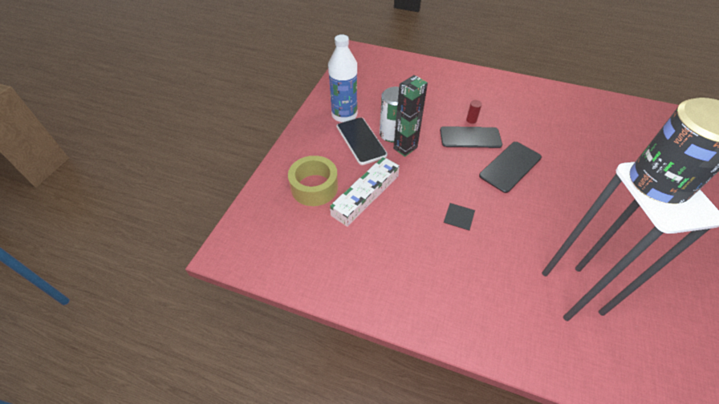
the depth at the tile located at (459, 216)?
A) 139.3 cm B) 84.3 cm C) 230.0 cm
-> B
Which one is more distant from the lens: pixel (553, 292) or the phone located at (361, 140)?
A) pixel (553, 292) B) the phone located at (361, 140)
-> B
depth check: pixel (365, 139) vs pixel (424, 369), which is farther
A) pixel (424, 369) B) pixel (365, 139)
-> A
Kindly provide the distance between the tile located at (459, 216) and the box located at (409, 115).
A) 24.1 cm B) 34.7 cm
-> A
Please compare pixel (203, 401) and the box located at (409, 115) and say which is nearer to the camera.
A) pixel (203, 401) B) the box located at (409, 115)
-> B
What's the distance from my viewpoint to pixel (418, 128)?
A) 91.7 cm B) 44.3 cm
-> A
